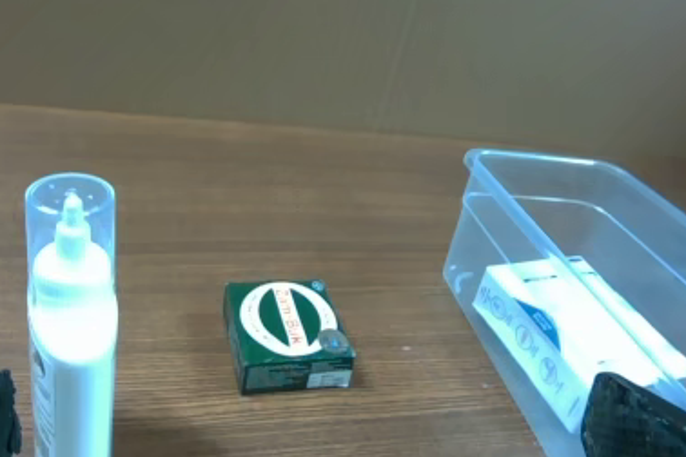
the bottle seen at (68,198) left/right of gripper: left
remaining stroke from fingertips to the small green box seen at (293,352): 17 cm
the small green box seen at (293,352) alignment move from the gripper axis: 1 cm left; 14 cm down
